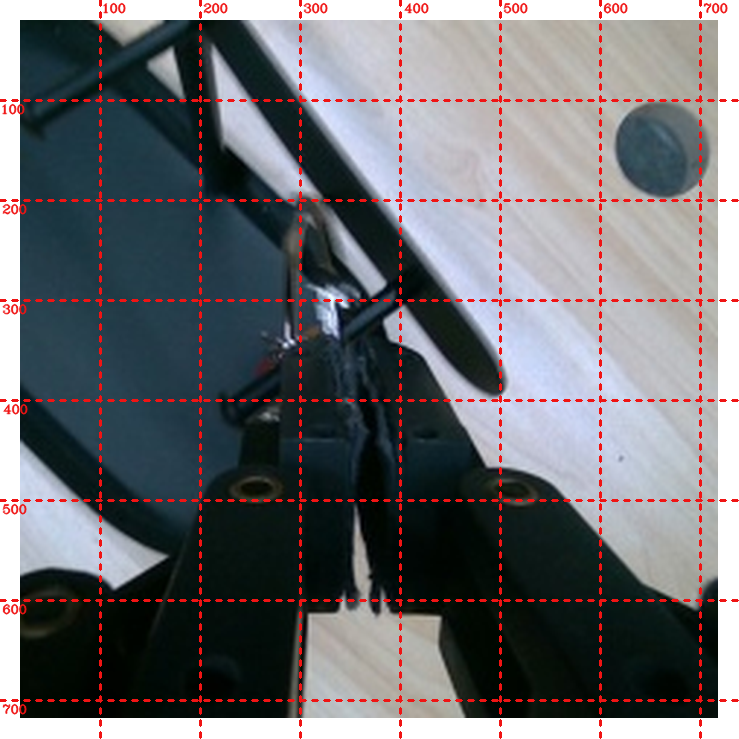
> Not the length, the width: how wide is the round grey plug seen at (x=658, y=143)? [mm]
49 mm.
